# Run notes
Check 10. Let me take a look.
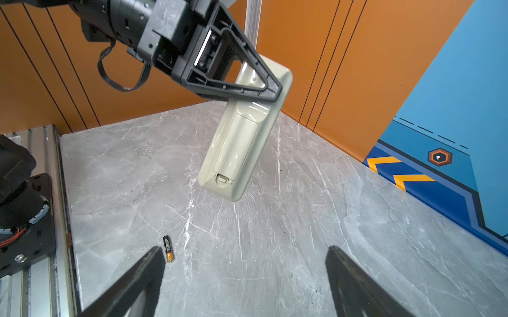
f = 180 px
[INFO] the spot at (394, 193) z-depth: 50 cm
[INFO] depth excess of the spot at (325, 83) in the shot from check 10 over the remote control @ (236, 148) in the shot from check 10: 46 cm
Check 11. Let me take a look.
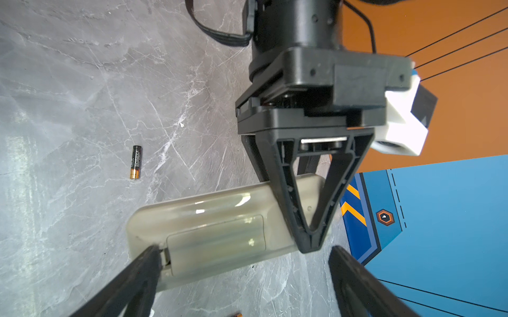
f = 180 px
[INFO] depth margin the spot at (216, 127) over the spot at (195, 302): 8 cm
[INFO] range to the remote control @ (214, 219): 10 cm
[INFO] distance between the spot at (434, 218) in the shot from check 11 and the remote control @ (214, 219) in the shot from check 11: 64 cm
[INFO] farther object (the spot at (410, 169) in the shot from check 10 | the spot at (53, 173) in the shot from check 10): the spot at (410, 169) in the shot from check 10
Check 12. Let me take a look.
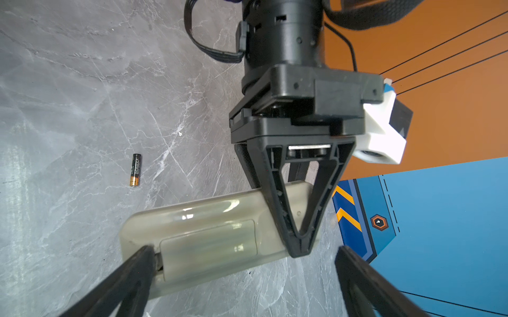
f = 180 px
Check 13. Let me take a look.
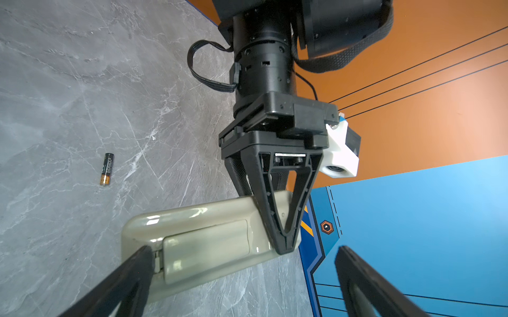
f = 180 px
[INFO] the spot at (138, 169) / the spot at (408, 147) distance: 70 cm
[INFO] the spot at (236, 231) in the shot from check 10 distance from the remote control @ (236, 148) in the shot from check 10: 25 cm
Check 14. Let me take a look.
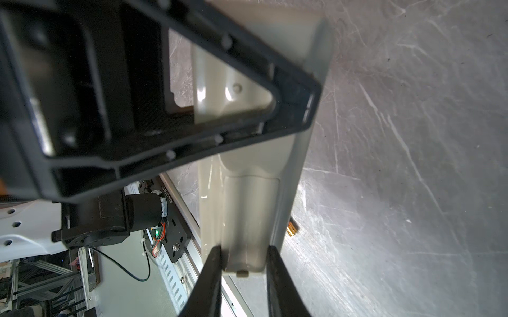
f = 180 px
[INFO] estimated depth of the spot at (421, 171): 15 cm
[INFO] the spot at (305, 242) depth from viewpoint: 20 cm
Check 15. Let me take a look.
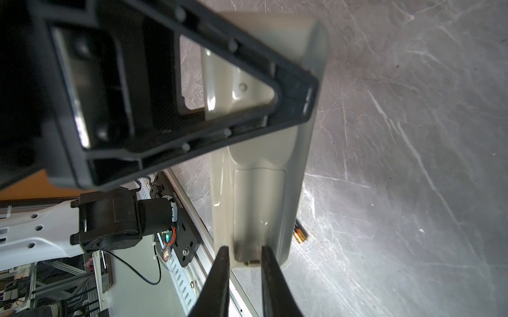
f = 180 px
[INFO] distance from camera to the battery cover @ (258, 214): 9 cm
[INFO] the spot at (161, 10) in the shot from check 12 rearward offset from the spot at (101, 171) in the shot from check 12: 12 cm
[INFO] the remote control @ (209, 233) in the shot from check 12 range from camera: 11 cm
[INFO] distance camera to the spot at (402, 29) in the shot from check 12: 49 cm
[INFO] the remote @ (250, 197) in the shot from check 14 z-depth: 8 cm
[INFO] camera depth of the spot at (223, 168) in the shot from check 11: 34 cm
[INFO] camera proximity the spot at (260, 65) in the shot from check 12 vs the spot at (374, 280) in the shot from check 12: the spot at (374, 280) in the shot from check 12
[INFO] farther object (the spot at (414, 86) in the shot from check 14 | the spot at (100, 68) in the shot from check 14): the spot at (414, 86) in the shot from check 14
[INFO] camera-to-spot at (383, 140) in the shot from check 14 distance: 16 cm
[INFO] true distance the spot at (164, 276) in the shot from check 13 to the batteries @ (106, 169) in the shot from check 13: 22 cm
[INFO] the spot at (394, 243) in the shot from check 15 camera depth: 16 cm
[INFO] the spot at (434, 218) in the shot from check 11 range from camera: 47 cm
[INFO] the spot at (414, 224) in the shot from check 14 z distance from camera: 15 cm
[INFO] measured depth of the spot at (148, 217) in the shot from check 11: 10 cm
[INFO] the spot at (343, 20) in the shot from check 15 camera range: 20 cm
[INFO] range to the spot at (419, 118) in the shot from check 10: 47 cm
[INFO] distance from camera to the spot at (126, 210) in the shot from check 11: 23 cm
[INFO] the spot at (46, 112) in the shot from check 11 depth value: 20 cm
